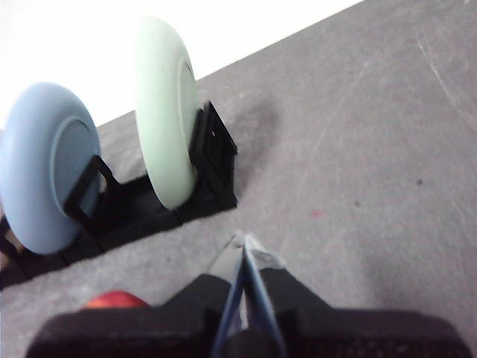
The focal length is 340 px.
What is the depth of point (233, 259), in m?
0.105
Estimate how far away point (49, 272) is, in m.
0.434
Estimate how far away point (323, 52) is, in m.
0.572
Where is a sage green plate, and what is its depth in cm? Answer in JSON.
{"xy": [168, 112], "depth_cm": 28.9}
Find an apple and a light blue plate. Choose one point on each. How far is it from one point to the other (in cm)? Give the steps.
Apple: pixel (115, 300), depth ≈ 24.6 cm
Light blue plate: pixel (49, 166), depth ≈ 34.5 cm
Offset across the image ≈ 14.6 cm
Depth offset = 34.5 - 24.6 = 9.9 cm
Straight-line distance = √(offset across the image² + depth offset²) = √(14.6² + 9.9²) = 17.6 cm
